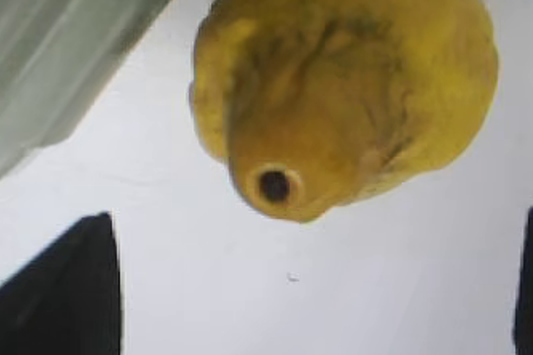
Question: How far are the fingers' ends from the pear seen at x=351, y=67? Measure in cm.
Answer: Around 4.1 cm.

